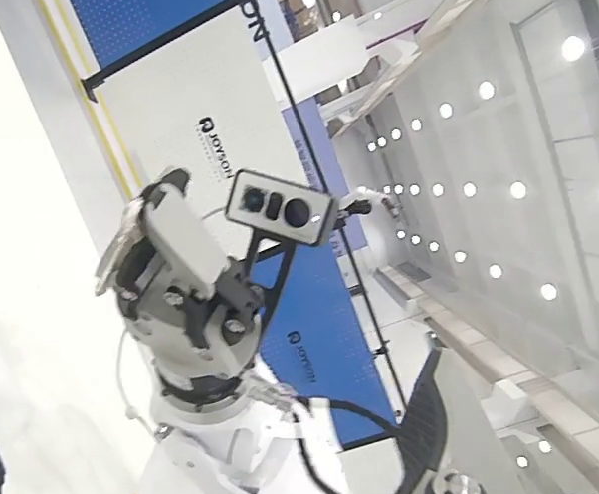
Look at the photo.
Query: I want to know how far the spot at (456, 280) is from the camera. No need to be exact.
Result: around 10.3 m
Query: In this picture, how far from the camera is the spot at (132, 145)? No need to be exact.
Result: around 2.9 m
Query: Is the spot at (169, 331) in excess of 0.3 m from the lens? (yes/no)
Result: no
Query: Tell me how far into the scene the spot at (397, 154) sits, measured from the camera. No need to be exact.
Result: around 10.2 m
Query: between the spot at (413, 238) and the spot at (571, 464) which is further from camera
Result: the spot at (413, 238)
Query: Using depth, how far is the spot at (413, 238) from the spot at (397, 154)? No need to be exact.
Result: around 1.7 m
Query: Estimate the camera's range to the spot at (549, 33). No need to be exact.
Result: around 7.6 m
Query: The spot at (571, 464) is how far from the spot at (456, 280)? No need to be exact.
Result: around 4.0 m
